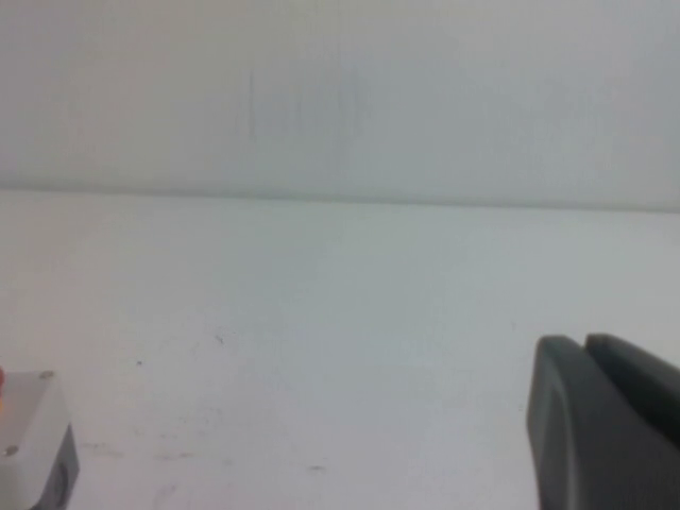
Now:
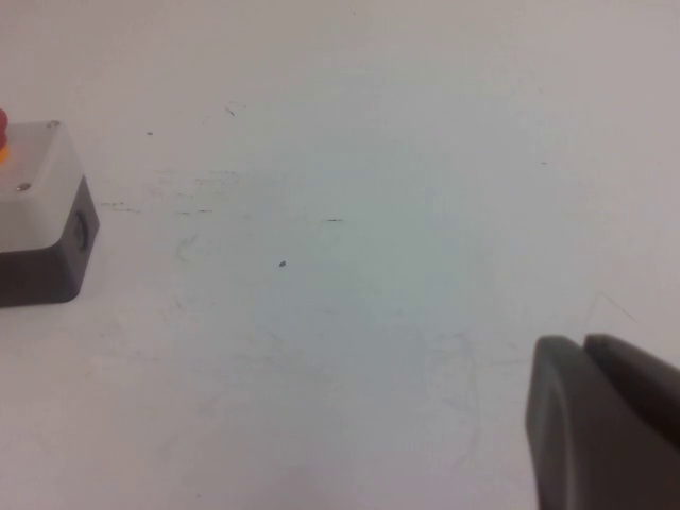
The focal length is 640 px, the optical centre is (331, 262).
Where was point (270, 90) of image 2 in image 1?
[258, 320]
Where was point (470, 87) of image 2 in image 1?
[446, 321]
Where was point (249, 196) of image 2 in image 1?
[232, 437]
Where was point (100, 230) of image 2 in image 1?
[79, 474]
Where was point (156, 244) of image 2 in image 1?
[135, 494]
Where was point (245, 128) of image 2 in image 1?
[233, 359]
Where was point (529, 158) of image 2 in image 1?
[507, 400]
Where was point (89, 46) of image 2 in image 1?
[88, 270]
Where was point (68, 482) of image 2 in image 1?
out of view
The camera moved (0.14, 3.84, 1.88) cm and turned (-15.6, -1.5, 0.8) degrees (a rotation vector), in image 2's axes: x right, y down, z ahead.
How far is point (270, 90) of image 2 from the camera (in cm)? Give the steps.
Match in image 1: (258, 320)
Lens distortion: small
Corrected for the turn = (258, 320) rotated by (15.6, 1.5, -0.8) degrees = (274, 145)
Shift in y = 145 - 90 = 55 px
Pixels from centre = 145 - 262 = -117 px
Depth = (focal length * move down - pixels from centre * move ahead) / shift = (640 * 3.84 - (-117) * 1.88) / 55 = (2457.6 - (-219.96)) / 55 = 2677.56 / 55 = 48.7 cm
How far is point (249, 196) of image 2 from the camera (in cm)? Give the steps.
Match in image 1: (232, 437)
Lens distortion: small
Corrected for the turn = (232, 437) rotated by (15.6, 1.5, -0.8) degrees = (254, 259)
Shift in y = 259 - 196 = 63 px
Pixels from centre = 259 - 262 = -3 px
Depth = (focal length * move down - pixels from centre * move ahead) / shift = (640 * 3.84 - (-3) * 1.88) / 63 = (2457.6 - (-5.64)) / 63 = 2463.24 / 63 = 39.1 cm
